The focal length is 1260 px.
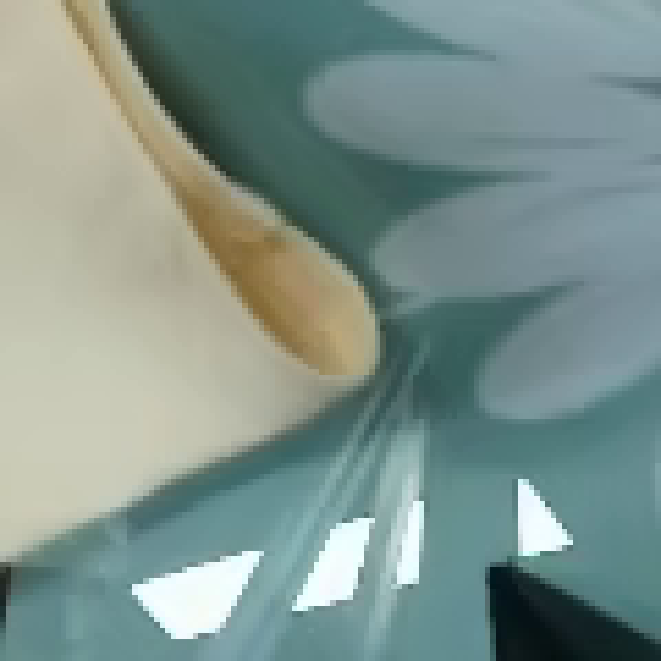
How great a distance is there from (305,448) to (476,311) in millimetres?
42

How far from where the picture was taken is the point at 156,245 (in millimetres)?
185

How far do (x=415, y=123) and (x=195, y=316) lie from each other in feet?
0.16

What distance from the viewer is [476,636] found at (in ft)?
0.70

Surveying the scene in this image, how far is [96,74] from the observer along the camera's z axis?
0.17 metres

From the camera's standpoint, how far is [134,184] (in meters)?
0.18

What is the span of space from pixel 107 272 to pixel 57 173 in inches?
0.69

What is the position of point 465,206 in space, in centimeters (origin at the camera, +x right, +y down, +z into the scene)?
(1.7, -1.6, 16.5)

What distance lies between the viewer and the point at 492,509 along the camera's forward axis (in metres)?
0.20

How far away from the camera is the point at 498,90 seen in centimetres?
15.4

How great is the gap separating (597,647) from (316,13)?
8.7 centimetres

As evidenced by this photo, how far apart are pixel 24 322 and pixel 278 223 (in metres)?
0.06

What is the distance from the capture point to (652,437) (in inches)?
6.96

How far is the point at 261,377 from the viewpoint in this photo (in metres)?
0.19

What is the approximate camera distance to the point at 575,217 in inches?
6.32

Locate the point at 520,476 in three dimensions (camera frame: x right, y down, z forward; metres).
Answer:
(0.028, 0.022, 0.190)

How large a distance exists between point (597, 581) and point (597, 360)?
1.67 inches

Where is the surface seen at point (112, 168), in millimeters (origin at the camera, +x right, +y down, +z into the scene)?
(-31, -23, 180)
